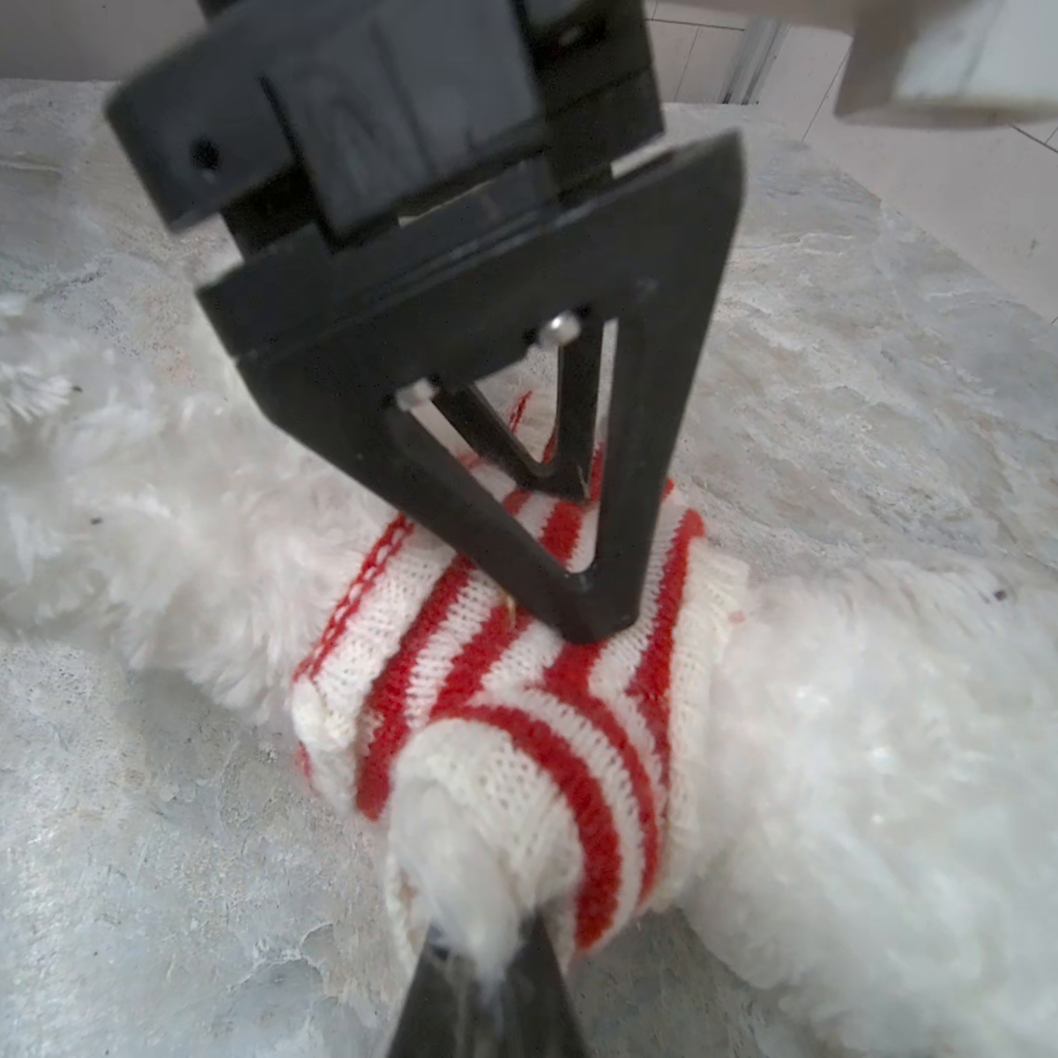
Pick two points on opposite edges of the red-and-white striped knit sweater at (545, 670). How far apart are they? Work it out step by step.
Physical size ≈ 7.9 cm
Edge pixels: (365, 562), (700, 764)
Size in the image = √((700 − 365)² + (764 − 562)²) = 391 px
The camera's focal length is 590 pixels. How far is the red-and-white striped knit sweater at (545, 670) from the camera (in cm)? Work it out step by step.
Distance from the camera = focal length × physical size ÷ size in the image = 590 × 7.9 ÷ 391 = 11.9 cm
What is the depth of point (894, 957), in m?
0.112
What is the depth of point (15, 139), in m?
0.361
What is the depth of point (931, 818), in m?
0.113
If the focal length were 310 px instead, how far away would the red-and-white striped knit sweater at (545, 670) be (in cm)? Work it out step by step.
Distance from the camera = focal length × physical size ÷ size in the image = 310 × 7.9 ÷ 391 = 6.3 cm
